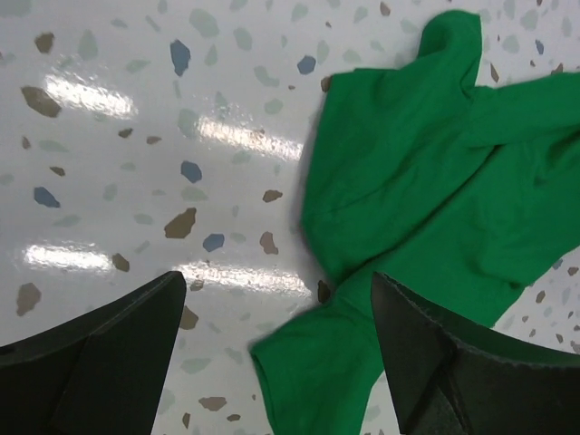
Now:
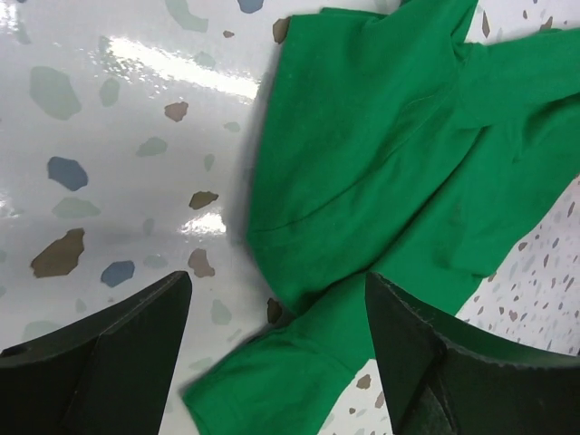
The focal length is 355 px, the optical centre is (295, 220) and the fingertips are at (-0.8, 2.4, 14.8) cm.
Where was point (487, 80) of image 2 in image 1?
[496, 112]
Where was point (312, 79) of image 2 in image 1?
[348, 113]
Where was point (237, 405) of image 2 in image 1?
[293, 369]
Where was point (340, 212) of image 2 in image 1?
[371, 205]
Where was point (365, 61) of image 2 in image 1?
[385, 98]
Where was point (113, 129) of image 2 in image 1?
[219, 145]
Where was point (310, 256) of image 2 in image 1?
[348, 236]
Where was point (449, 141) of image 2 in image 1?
[460, 156]
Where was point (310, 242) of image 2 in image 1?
[348, 225]
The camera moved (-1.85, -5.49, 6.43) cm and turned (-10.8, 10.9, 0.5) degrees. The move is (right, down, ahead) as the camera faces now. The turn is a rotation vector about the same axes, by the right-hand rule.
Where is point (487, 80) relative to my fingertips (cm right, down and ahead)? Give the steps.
Same point in image 1: (496, 112)
Lens distortion: small
With the camera's turn undone = (496, 112) rotated by (10.8, -10.9, -0.5) degrees = (425, 45)
Shift in x = 425 - 487 = -62 px
Pixels from centre = 425 - 295 = 130 px
Depth = (focal length * move right - pixels from centre * move ahead) / shift = (355 * (-1.85) - 130 * 6.43) / (-62) = (-656.75 - 835.9) / (-62) = -1492.65 / (-62) = 24.1 cm
Right of the camera ~ 13.2 cm
Down from the camera ~ -9.6 cm
Offset = (right, down, depth) - fingertips = (13.2, -9.6, 24.1) - (-0.8, 2.4, 14.8) = (14.0, -12.0, 9.3) cm
If I closed now, would that point be between the fingertips? no
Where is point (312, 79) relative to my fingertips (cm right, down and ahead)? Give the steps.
Same point in image 1: (348, 113)
Lens distortion: small
With the camera's turn undone = (348, 113) rotated by (10.8, -10.9, -0.5) degrees = (280, 36)
Shift in y = 36 - 79 = -43 px
Pixels from centre = 36 - 220 = -184 px
Depth = (focal length * move down - pixels from centre * move ahead) / shift = (355 * (-5.49) - (-184) * 6.43) / (-43) = (-1948.95 - (-1183.12)) / (-43) = -765.83 / (-43) = 17.8 cm
Right of the camera = (x - centre x) * depth / focal length = (312 - 295) * 17.8 / 355 = 0.9 cm
Down from the camera = (y - centre y) * depth / focal length = (79 - 220) * 17.8 / 355 = -7.1 cm
Offset = (right, down, depth) - fingertips = (0.9, -7.1, 17.8) - (-0.8, 2.4, 14.8) = (1.7, -9.5, 3.0) cm
If I closed now, would that point be between the fingertips? no
